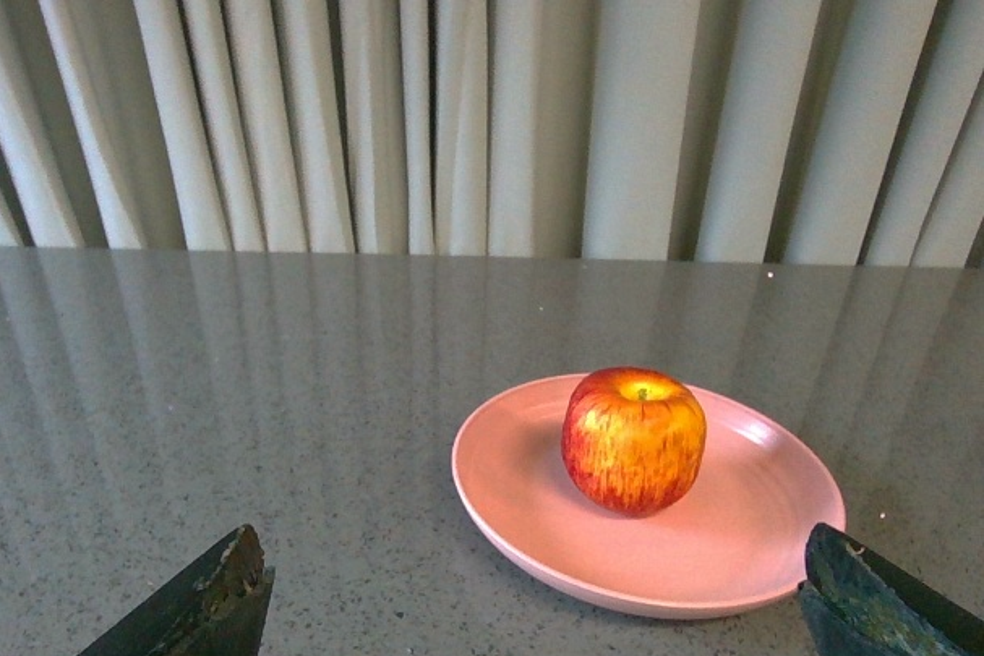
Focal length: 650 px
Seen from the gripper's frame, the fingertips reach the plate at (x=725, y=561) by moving 11.6 centimeters to the right, 15.3 centimeters down and 15.1 centimeters forward.
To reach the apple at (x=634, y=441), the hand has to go right.
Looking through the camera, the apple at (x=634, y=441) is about 30.1 centimeters away.
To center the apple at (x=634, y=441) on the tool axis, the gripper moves 7.0 centimeters to the right and 9.8 centimeters down.
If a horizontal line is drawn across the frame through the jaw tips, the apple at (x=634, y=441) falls above it.
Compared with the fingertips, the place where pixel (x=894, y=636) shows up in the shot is lower.
